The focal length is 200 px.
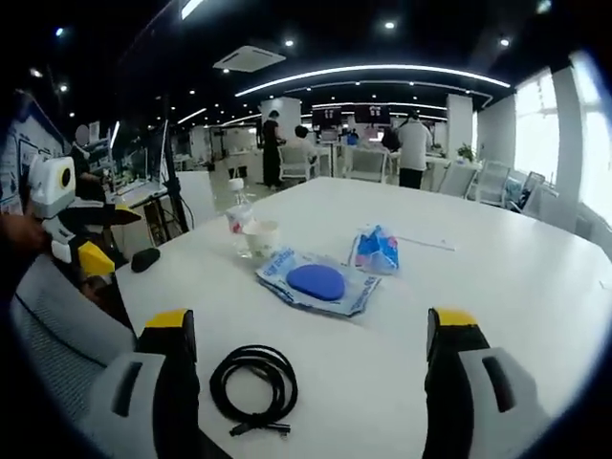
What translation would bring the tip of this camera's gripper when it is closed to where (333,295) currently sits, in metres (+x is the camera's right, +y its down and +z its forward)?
(0.028, 0.061, 0.194)

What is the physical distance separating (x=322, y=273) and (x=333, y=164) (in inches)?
152.16

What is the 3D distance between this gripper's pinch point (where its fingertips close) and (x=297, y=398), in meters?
0.153

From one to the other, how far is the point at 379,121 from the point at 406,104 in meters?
3.398

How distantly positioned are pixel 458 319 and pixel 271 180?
3.927 meters

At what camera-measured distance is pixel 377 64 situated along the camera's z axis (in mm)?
2834

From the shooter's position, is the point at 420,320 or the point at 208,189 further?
the point at 208,189

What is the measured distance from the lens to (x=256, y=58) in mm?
2383

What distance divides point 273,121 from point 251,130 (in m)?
2.570

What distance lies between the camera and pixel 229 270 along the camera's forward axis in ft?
1.337

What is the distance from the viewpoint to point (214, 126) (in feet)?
17.263

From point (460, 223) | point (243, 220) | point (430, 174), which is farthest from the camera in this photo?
point (430, 174)

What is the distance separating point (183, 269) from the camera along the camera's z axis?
1.316 ft

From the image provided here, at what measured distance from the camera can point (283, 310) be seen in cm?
30.7

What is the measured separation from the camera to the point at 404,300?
1.007ft

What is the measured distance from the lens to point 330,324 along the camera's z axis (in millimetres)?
277

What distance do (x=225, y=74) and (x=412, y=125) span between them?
3.991 metres

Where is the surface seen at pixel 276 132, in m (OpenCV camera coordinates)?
(-0.592, -1.683, 3.355)

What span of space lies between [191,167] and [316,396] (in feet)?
20.415

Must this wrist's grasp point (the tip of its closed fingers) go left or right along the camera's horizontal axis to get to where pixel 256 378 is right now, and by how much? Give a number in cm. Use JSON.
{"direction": "left", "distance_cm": 7.7}

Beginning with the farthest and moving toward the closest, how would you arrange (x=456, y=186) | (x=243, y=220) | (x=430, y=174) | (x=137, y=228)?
(x=430, y=174) → (x=456, y=186) → (x=137, y=228) → (x=243, y=220)

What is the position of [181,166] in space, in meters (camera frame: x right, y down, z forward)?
(-3.699, -1.691, 4.809)

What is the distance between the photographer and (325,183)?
1087mm

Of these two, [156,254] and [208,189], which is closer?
[156,254]

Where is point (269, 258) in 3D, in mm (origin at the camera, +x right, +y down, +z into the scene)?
(-82, 68, 403)

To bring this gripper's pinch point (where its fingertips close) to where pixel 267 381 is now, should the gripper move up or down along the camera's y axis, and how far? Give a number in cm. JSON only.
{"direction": "down", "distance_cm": 13.6}

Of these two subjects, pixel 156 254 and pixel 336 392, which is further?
pixel 156 254
